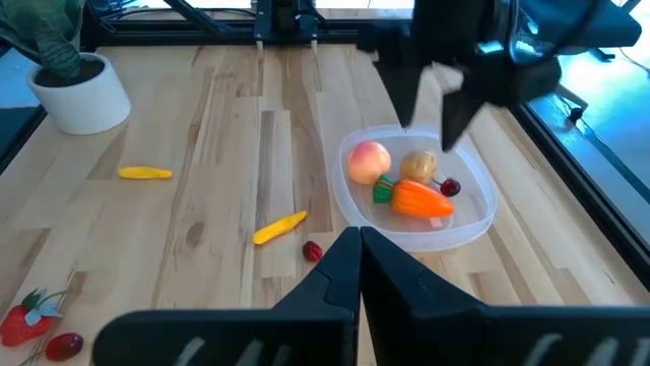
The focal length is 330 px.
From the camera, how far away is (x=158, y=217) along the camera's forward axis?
369 mm

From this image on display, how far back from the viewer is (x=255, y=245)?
0.350 meters

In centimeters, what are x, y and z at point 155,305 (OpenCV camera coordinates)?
(-16.1, 11.1, 30.3)

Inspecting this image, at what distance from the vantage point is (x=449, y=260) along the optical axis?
34.8cm

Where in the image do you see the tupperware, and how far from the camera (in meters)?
[469,231], 0.372 meters

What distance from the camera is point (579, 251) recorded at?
36.4cm

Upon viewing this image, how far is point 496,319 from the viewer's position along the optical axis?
0.035 meters

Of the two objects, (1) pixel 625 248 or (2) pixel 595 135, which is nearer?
(1) pixel 625 248

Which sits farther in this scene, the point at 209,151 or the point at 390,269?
the point at 209,151

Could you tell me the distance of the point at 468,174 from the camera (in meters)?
0.438

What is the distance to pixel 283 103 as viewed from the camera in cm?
52.7

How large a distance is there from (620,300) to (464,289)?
0.156 m

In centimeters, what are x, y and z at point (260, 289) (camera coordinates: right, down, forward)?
(-6.7, 10.0, 31.8)

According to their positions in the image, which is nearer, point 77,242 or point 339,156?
point 77,242

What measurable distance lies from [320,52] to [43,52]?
0.427 m

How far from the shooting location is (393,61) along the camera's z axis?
339 millimetres

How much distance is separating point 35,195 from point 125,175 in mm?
99

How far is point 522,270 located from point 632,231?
14.1 centimetres
